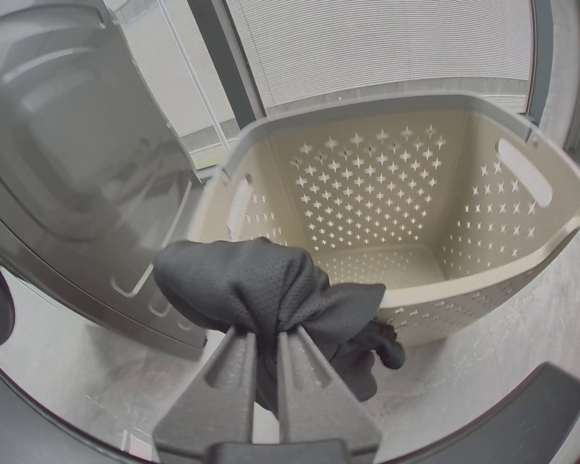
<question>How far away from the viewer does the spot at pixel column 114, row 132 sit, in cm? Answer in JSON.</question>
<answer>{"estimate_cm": 22.1}</answer>
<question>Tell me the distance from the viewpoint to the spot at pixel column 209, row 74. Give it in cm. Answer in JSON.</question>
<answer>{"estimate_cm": 54.4}</answer>
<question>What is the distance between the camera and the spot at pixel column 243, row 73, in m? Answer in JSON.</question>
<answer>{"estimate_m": 0.509}</answer>
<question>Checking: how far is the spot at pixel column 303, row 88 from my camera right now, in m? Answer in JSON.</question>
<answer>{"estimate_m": 0.646}</answer>
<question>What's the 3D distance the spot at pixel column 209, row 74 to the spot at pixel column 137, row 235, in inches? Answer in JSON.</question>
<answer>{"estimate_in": 24.8}</answer>
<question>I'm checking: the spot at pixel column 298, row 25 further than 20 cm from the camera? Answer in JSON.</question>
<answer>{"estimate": true}</answer>
